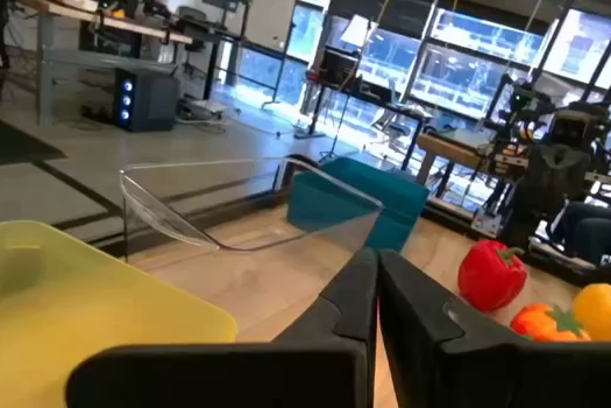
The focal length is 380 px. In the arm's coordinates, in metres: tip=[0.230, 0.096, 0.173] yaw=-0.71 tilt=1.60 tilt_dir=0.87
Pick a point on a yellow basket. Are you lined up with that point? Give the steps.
Yellow basket: at (62, 303)
Going straight down, the gripper lands: below the image
Error right in the image ≈ -0.174 m
Error up in the image ≈ 0.139 m
Image right, in the arm's axes = (cos(yaw), sin(yaw)) = (cos(-0.71), sin(-0.71)) = (0.758, -0.652)
Image up, in the arm's axes = (-sin(yaw), cos(yaw)) = (0.652, 0.758)
Move = error right × image right + error up × image up = -0.174 × (0.758, -0.652) + 0.139 × (0.652, 0.758) = (-0.041, 0.219) m
New position = tip + move = (0.230, 0.096) + (-0.041, 0.219) = (0.189, 0.315) m
Length of the move = √((-0.041)² + 0.219²) = 0.223 m
Lined up (within 0.02 m)? 0.223 ≥ 0.02, so no
